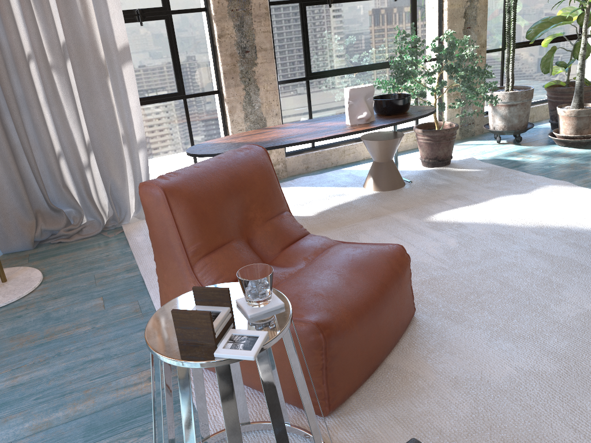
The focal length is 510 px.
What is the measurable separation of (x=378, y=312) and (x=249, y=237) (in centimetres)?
64

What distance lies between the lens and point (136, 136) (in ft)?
12.2

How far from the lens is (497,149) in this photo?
15.5 ft

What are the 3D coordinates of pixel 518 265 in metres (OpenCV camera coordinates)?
(1.13, 0.22, 2.60)

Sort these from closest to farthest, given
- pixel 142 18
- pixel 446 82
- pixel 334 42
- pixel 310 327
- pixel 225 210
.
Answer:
1. pixel 310 327
2. pixel 225 210
3. pixel 142 18
4. pixel 446 82
5. pixel 334 42

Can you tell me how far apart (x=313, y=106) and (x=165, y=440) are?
339 centimetres

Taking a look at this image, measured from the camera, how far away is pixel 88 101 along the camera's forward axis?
3.45m

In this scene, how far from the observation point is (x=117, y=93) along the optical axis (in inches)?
143

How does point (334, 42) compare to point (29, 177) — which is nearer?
point (29, 177)

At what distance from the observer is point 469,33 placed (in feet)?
16.1

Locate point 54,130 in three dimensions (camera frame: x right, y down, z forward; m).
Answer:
(-1.67, -0.63, 3.54)

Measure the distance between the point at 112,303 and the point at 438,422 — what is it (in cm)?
175

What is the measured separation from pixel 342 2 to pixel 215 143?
1.82 m

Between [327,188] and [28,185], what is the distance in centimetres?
219

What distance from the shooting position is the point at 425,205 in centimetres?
351

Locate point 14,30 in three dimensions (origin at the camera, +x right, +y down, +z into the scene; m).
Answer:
(-1.76, -1.20, 3.22)

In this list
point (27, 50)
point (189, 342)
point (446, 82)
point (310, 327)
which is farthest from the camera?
point (446, 82)

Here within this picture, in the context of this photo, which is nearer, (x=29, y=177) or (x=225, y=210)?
(x=225, y=210)

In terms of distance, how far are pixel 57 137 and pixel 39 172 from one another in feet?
0.90

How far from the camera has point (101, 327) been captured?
246cm

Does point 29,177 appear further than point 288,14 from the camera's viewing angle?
No

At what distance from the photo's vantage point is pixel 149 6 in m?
3.78

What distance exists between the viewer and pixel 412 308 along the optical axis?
2199 millimetres
